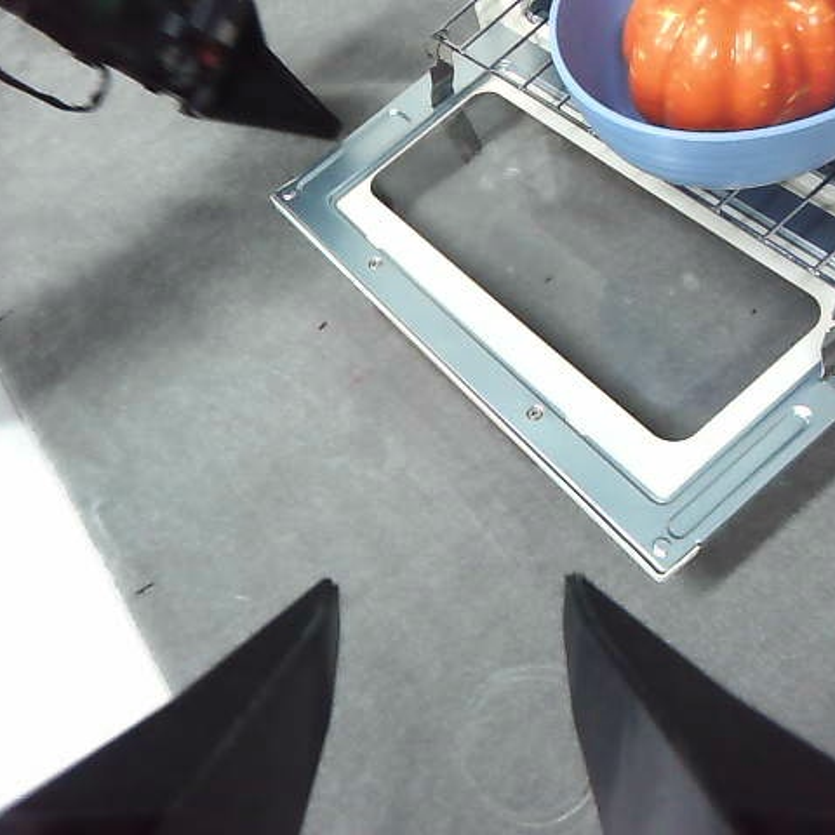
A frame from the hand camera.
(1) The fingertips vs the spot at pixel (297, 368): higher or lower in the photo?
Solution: lower
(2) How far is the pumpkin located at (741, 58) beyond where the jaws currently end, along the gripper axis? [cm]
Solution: 18.7 centimeters
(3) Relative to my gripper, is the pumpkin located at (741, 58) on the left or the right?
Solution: right
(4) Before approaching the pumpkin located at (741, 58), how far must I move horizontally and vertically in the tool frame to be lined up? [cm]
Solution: right: 9.9 centimeters, up: 8.8 centimeters
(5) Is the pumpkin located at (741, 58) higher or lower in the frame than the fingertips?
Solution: higher
